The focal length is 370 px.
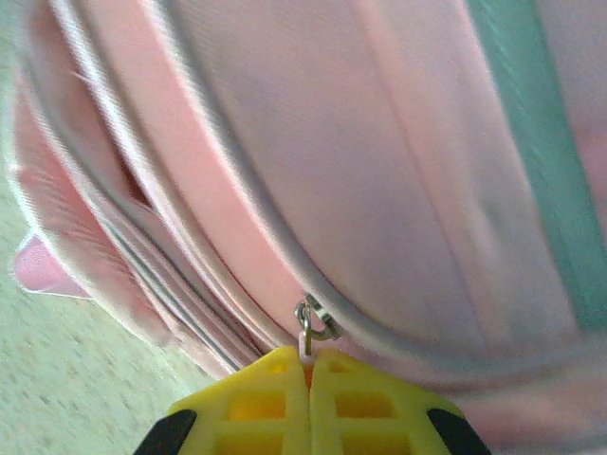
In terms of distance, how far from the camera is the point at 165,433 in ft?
0.186

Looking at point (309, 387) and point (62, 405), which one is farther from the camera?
point (62, 405)

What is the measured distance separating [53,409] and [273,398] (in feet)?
0.647

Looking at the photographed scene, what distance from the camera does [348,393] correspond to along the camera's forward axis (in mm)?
70

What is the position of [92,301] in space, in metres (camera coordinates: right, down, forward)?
(-0.115, 0.038, 0.200)

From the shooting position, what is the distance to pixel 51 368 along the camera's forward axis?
20.2 cm

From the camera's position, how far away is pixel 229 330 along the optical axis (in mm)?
115

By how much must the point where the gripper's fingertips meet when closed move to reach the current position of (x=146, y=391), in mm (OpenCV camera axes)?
(-87, 53, 107)

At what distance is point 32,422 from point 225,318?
17.1cm

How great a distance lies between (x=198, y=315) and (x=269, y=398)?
51 millimetres

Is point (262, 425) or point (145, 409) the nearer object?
point (262, 425)

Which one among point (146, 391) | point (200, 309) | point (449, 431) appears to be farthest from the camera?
point (146, 391)

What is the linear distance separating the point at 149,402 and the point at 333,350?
6.25 inches

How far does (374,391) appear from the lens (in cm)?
7.0

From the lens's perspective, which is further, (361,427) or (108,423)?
(108,423)

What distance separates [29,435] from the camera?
0.665 ft

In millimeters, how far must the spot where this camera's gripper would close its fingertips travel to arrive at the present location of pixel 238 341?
32

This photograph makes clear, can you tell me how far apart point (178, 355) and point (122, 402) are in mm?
41

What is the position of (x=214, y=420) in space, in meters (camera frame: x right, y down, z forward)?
(-0.015, 0.031, 0.060)

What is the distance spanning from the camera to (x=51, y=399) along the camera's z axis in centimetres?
20.1

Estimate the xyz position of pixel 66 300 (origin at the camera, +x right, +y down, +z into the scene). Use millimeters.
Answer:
(-130, 38, 200)

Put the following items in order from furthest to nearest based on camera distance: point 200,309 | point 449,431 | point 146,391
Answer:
point 146,391 → point 200,309 → point 449,431

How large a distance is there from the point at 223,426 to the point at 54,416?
0.202 meters

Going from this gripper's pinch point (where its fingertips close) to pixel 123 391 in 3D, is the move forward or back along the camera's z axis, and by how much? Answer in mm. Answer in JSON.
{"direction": "forward", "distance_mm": 107}

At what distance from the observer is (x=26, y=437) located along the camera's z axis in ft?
0.665

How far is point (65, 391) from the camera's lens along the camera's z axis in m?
0.201

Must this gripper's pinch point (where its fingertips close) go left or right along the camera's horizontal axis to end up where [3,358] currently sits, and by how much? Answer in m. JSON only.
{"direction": "left", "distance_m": 0.168}
